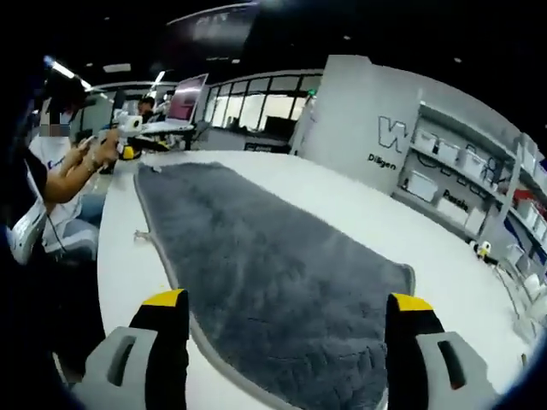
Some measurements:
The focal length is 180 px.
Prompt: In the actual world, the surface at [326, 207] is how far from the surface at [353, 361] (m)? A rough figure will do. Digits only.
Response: 0.41

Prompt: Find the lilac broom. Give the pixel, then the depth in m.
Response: No lilac broom visible.

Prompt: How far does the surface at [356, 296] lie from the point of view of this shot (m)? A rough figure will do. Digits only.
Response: 0.21

